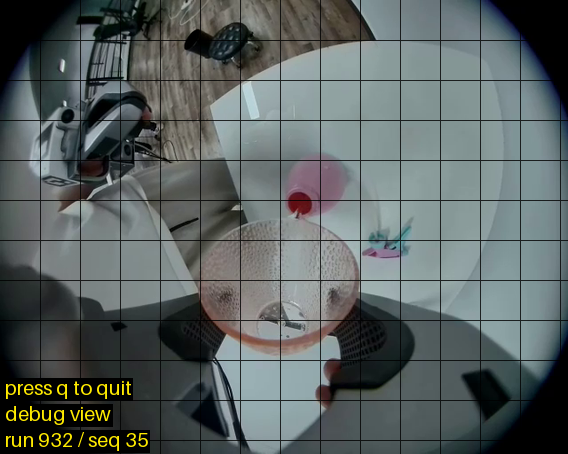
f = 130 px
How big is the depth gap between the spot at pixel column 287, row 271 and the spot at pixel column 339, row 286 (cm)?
around 3 cm
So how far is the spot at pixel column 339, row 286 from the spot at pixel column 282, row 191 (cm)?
around 22 cm
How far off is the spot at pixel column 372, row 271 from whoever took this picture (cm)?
around 27 cm
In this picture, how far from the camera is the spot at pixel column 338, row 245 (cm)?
around 8 cm
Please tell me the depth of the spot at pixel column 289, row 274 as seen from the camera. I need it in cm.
around 10 cm
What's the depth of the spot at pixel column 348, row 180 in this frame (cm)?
around 21 cm
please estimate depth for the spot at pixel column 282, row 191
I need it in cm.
around 27 cm
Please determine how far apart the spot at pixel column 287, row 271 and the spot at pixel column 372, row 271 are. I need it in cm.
around 28 cm
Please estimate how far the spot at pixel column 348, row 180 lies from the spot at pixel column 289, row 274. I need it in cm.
around 19 cm
